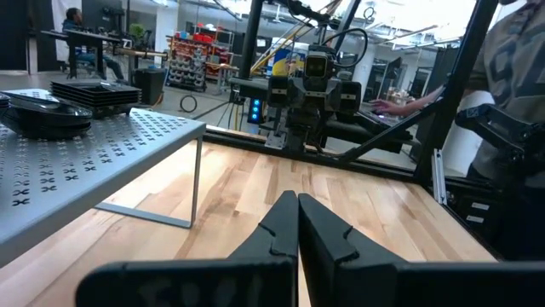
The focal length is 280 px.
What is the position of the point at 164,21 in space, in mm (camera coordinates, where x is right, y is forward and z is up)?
(-1324, 3288, 1613)

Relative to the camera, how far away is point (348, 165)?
64.7 centimetres

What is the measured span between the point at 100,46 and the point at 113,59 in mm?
231

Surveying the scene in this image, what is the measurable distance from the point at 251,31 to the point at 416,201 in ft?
2.582

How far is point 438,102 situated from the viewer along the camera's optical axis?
691 millimetres

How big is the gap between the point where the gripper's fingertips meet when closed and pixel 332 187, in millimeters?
424

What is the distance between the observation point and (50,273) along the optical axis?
252 millimetres

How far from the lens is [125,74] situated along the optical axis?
253.0cm

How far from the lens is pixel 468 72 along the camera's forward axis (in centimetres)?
65.1

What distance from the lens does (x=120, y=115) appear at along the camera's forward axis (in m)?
0.291

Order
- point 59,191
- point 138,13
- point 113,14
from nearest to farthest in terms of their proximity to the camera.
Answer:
point 59,191, point 113,14, point 138,13

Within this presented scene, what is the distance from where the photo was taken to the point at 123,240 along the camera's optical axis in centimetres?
30.5

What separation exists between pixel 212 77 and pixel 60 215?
3.407 metres

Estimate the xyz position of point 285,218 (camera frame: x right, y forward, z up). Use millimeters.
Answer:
(3, 81, -18)

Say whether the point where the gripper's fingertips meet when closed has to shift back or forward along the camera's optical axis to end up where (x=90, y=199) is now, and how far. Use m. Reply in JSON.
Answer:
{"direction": "forward", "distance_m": 0.053}

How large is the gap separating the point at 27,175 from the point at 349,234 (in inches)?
7.37

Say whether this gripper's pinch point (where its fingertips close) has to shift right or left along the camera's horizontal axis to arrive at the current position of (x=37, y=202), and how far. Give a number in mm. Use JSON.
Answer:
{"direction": "left", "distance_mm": 132}

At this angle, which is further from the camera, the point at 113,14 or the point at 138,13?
the point at 138,13

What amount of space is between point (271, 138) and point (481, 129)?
1.775 ft

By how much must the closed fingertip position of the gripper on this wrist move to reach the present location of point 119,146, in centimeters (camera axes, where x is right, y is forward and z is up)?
(-13.5, 11.1, 2.7)

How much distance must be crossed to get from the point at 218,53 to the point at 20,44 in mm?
1981

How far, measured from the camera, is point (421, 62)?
3299 mm

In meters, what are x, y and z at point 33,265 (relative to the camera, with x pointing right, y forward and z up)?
(-0.227, 0.256, -0.103)

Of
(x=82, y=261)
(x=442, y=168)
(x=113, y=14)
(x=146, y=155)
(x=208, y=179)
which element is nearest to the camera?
(x=146, y=155)

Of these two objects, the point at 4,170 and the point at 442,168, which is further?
the point at 442,168

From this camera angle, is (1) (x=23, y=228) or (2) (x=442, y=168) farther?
(2) (x=442, y=168)

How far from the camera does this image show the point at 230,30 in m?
3.335
